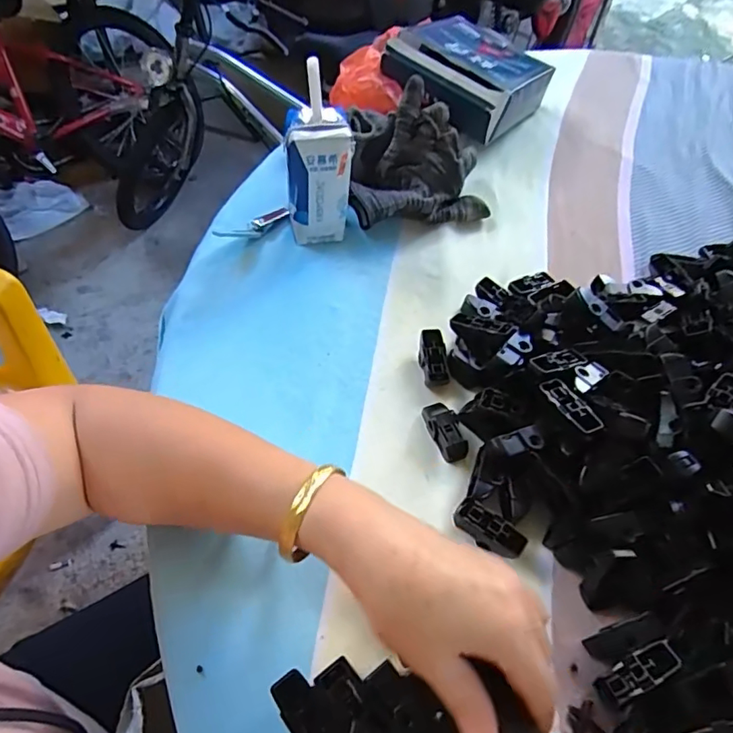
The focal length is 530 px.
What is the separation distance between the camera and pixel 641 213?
596 mm

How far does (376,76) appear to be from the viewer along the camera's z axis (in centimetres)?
58.7

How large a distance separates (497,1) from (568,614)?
201.0cm

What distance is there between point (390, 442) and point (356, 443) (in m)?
0.02

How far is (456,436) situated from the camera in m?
0.37

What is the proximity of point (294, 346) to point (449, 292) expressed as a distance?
14.7cm

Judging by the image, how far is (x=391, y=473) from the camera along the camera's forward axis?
14.21 inches

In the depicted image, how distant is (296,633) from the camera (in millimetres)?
295

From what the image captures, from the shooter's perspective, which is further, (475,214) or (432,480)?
(475,214)

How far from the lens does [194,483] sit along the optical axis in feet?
0.89

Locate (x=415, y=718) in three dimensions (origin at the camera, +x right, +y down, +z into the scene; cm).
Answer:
(2.5, 18.3, 26.1)

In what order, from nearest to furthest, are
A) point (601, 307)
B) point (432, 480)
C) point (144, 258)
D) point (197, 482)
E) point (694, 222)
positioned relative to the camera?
point (197, 482) → point (432, 480) → point (601, 307) → point (694, 222) → point (144, 258)

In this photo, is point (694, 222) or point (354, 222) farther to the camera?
point (694, 222)

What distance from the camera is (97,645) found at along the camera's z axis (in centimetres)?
49.4

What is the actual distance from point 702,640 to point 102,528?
111.1 cm

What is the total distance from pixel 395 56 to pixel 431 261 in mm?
245

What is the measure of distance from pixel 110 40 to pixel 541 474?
2466 mm

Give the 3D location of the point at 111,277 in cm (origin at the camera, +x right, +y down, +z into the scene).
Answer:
(-77.7, -26.5, 159.1)

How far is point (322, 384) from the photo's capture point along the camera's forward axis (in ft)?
1.32

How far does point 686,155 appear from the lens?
0.68 m

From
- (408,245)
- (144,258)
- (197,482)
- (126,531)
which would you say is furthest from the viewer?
(144,258)

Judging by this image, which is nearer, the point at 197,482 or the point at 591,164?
the point at 197,482

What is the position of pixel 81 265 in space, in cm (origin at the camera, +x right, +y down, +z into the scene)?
(-88.8, -30.9, 162.3)
